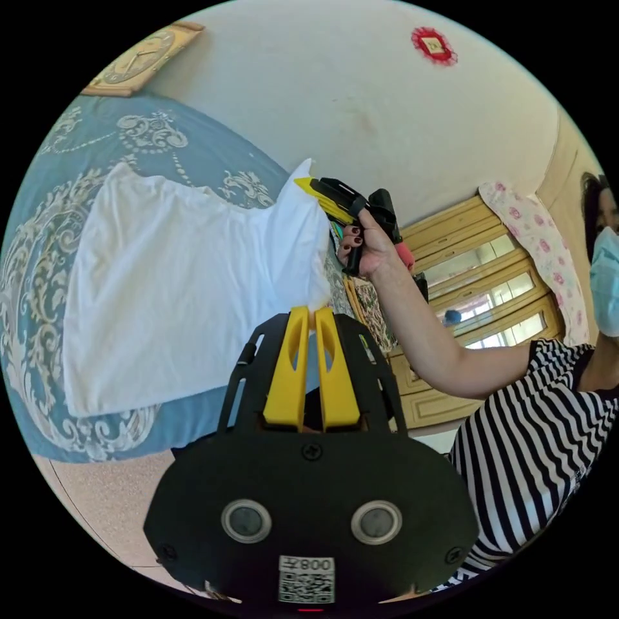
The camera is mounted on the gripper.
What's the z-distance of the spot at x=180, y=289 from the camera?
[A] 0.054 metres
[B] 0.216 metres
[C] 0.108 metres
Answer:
B
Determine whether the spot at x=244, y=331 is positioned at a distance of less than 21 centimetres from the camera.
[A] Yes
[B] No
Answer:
B
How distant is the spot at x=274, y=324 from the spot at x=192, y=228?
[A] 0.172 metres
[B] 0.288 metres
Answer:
B
